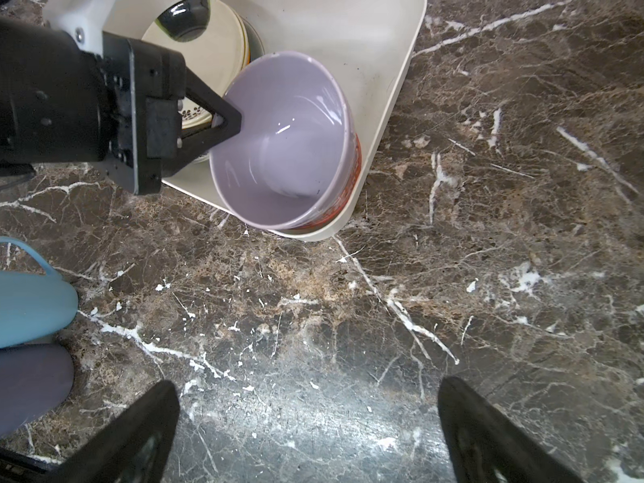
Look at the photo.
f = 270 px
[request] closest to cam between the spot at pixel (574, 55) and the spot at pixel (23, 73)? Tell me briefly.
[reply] The spot at pixel (23, 73) is nearer the lens.
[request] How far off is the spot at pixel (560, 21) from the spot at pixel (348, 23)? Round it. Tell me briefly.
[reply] Somewhere around 9 inches.
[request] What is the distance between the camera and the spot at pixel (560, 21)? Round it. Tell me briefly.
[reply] Estimated at 11 inches.
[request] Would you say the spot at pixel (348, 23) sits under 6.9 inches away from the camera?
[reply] no
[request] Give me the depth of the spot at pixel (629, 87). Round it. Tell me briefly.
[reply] Close to 10 inches.
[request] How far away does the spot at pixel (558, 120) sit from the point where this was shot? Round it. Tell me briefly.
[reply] It's about 11 inches away.
